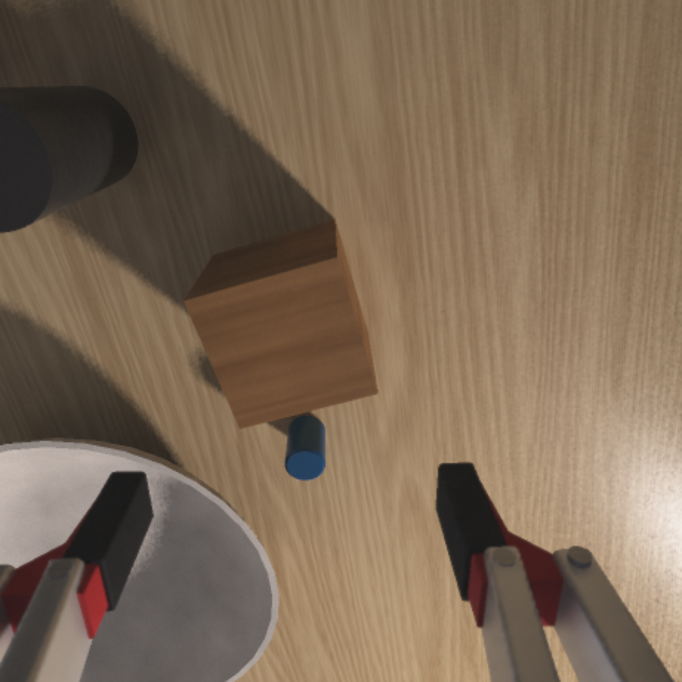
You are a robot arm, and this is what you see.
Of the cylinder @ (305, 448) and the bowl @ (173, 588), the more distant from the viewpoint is the bowl.
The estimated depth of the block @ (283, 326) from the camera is 17.6 cm.
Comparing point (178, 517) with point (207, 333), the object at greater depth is point (178, 517).
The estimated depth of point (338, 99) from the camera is 19.4 cm.
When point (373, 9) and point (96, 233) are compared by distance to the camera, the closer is point (373, 9).
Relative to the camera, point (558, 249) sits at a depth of 21.9 cm.
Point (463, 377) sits 24.4 cm from the camera.
